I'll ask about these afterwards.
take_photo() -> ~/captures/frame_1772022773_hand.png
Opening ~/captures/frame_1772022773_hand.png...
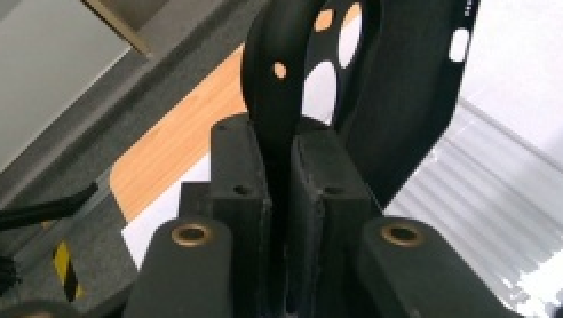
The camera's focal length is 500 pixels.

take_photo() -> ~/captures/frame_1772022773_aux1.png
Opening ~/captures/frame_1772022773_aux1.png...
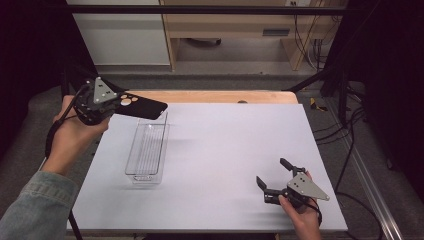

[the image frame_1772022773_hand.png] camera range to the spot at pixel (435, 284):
65 millimetres
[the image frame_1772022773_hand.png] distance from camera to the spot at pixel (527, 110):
348 millimetres
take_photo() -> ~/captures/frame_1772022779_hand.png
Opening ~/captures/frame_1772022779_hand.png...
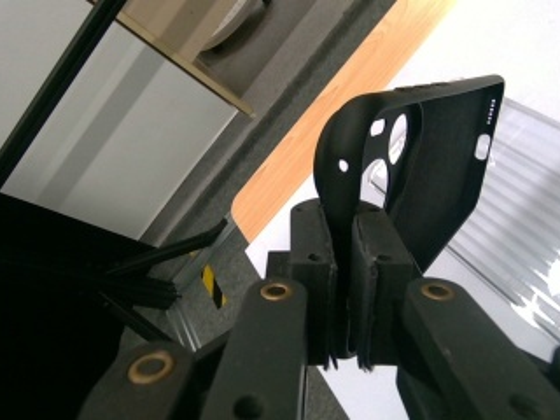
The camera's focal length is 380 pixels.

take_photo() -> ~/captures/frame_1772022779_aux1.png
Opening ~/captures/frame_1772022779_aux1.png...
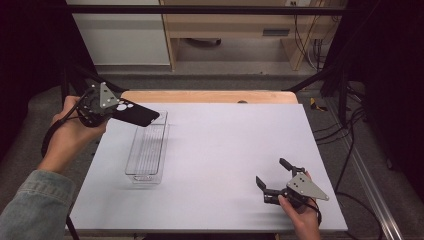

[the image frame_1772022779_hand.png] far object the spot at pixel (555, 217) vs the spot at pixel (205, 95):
the spot at pixel (205, 95)
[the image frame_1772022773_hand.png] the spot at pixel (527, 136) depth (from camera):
341 millimetres
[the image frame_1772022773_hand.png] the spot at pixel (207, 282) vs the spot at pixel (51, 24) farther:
the spot at pixel (51, 24)
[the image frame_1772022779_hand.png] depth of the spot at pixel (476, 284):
282 millimetres
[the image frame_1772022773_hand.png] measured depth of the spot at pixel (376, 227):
76 millimetres
